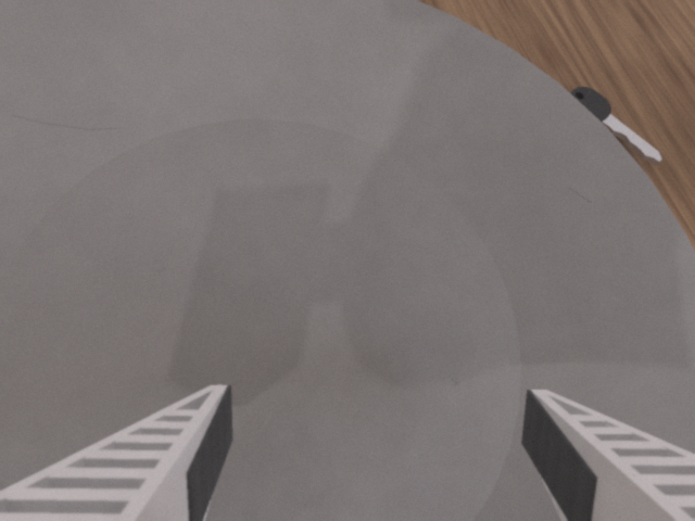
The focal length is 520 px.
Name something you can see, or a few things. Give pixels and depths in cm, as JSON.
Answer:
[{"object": "key", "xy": [614, 124], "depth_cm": 21.6}, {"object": "plate", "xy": [323, 252], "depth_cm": 16.4}]

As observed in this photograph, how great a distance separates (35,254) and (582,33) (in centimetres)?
24.6

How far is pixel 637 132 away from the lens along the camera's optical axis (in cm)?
22.1

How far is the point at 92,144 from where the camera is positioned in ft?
0.541

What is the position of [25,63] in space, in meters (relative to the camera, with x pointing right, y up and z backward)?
(-0.100, 0.061, -0.161)

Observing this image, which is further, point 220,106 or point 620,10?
point 620,10

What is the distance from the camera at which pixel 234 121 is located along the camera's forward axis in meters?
0.181

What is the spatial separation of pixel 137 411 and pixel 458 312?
97mm

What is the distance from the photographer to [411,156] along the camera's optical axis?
0.613ft

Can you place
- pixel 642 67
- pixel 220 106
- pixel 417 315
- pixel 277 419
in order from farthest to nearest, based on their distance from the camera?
pixel 642 67 > pixel 220 106 > pixel 417 315 > pixel 277 419

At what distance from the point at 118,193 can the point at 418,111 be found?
0.107 m

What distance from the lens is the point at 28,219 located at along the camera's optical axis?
15.2 cm

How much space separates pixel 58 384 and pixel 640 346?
0.536ft

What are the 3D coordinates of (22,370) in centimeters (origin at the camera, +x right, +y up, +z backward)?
(-8.4, -2.8, -13.4)

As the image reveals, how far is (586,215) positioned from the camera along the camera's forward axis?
0.573ft

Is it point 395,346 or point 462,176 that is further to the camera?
point 462,176

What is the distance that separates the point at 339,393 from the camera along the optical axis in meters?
0.145

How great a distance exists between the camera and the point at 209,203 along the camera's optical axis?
0.165m
